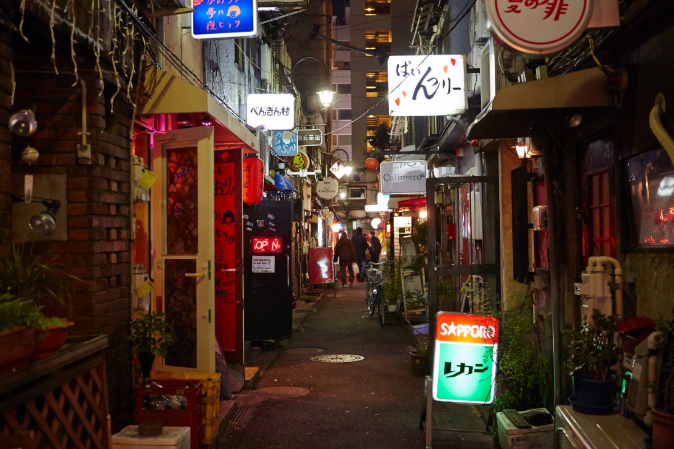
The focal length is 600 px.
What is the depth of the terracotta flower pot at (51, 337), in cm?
371.4
